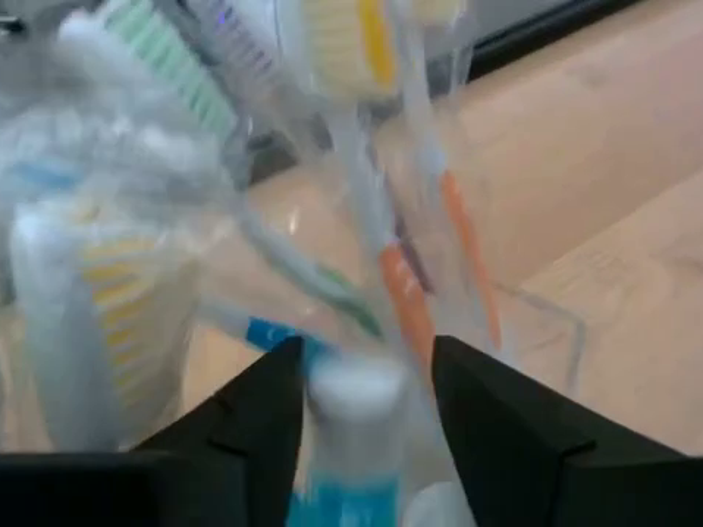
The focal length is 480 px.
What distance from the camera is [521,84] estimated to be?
0.35 m

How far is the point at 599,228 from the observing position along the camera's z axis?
263 mm

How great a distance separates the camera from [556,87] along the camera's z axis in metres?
0.35

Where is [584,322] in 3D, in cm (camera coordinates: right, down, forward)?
(10.8, 2.7, 22.7)

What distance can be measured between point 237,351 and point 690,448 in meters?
0.19

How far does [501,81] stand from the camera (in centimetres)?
35.8

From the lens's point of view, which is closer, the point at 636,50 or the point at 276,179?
the point at 276,179

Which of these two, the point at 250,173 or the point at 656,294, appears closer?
the point at 656,294

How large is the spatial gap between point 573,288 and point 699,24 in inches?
11.36

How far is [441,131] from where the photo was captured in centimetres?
32.5

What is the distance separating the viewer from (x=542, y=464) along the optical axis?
0.06 m

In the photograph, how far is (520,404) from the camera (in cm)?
7.3

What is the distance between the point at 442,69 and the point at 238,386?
334mm

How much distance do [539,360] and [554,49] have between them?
275mm

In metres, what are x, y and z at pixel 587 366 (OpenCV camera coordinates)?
(0.103, 0.045, 0.213)

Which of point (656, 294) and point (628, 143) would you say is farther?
point (628, 143)

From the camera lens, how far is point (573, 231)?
263mm

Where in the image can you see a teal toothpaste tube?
[348, 439]
